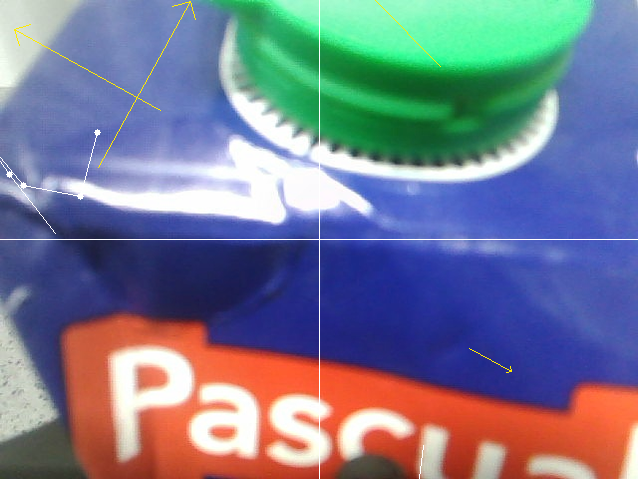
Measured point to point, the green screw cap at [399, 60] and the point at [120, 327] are 48 mm apart.
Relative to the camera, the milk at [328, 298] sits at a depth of 58 mm.
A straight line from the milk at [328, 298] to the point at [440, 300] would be 13 mm long.
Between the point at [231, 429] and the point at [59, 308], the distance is 28 mm.
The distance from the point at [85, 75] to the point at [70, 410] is 47 mm.
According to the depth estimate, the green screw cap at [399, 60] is 56 mm from the camera.
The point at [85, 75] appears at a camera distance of 67 mm.
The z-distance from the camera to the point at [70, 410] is 70 mm.
